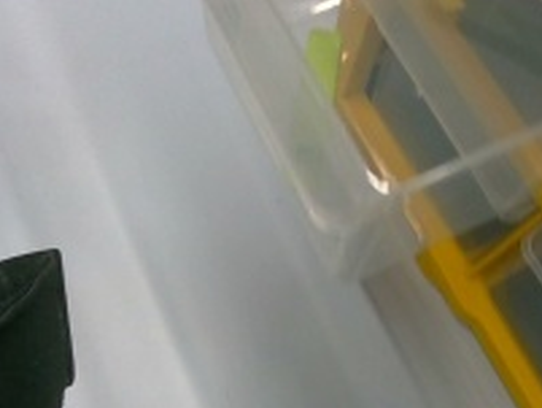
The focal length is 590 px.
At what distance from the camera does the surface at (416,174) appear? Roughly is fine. ~32 centimeters
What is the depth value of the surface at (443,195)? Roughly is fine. ~14 centimeters
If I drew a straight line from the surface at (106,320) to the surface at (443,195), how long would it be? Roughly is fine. ~21 centimeters
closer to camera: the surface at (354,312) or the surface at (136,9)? the surface at (354,312)
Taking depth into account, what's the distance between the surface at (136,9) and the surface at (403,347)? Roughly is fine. ~27 centimeters
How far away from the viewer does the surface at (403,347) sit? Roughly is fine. ~30 centimeters
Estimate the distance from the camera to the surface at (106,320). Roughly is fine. ~30 centimeters
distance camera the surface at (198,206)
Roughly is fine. ~33 centimeters
